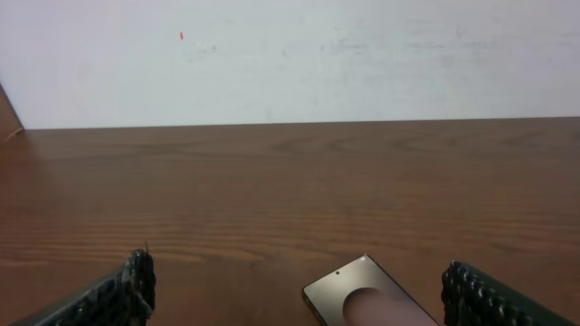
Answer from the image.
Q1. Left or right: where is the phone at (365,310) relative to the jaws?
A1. right

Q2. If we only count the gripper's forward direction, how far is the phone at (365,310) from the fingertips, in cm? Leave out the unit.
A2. 11.1

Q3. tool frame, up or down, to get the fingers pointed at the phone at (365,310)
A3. down

